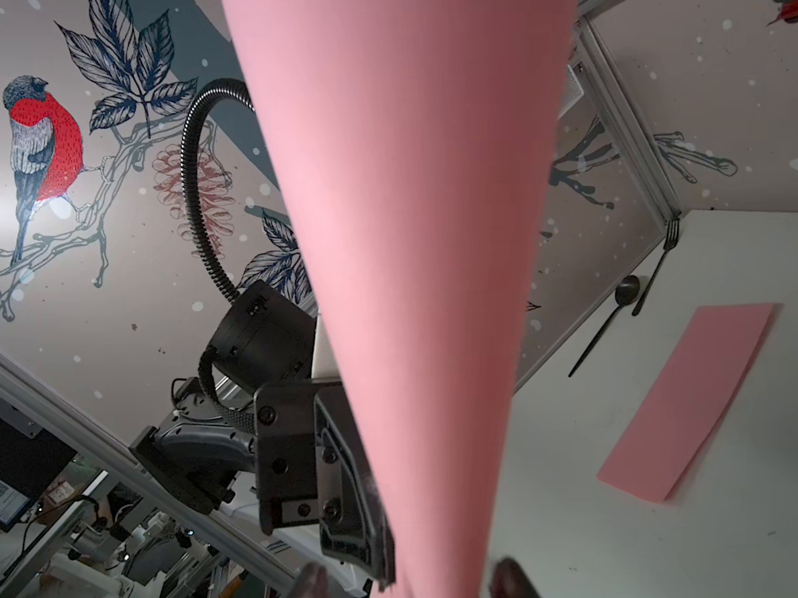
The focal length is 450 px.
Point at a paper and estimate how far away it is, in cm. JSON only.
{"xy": [681, 410], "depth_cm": 58.7}
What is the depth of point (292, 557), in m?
0.86
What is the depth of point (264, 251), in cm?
75.2
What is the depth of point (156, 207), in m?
0.69
